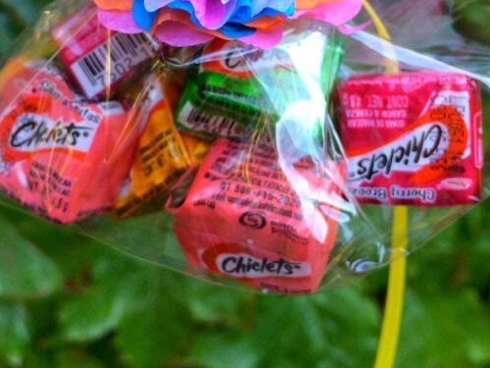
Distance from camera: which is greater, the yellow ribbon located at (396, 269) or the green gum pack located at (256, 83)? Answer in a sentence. Between the yellow ribbon located at (396, 269) and the green gum pack located at (256, 83), the greater distance from the camera belongs to the yellow ribbon.
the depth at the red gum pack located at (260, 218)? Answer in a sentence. Relative to the camera, the red gum pack located at (260, 218) sits at a depth of 7.4 inches.
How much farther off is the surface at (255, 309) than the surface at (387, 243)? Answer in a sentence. How much farther the surface at (255, 309) is than the surface at (387, 243) from the camera: 4.1 inches.
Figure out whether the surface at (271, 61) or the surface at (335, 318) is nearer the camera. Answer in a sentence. The surface at (335, 318) and the surface at (271, 61) differ in depth, and the closer of them is the surface at (271, 61).
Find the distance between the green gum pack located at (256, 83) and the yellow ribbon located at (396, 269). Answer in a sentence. The green gum pack located at (256, 83) and the yellow ribbon located at (396, 269) are 2.5 inches apart.
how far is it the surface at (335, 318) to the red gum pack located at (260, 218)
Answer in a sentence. The estimated distance from the red gum pack located at (260, 218) to the surface at (335, 318) is 5.4 inches.
